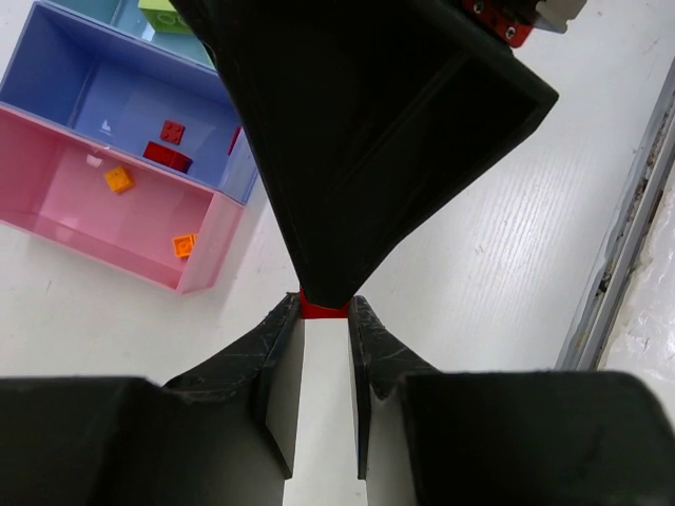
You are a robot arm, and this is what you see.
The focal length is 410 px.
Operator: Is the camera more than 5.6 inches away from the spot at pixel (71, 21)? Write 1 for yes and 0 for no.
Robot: 1
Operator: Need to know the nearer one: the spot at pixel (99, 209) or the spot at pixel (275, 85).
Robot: The spot at pixel (275, 85).
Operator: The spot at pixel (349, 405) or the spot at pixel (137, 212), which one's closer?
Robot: The spot at pixel (349, 405).
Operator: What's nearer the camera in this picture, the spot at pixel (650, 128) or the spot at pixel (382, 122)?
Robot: The spot at pixel (382, 122).
